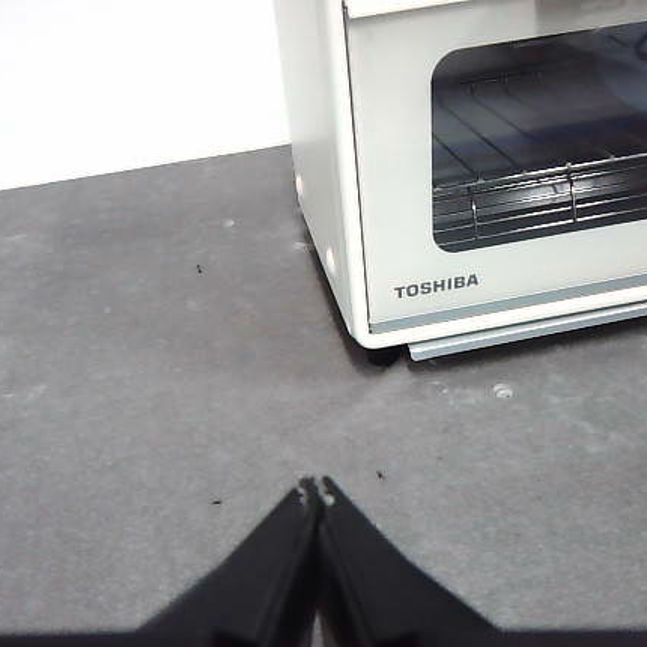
<question>Up or down, going by the wrist camera, to point the end effector at the cream oven @ x=449, y=202?</question>
<answer>up</answer>
<question>Left or right of the gripper: the cream oven @ x=449, y=202?</question>
<answer>right</answer>
<question>how far is the cream oven @ x=449, y=202 in front of gripper along the direction its pointing</question>
<answer>20.5 cm</answer>
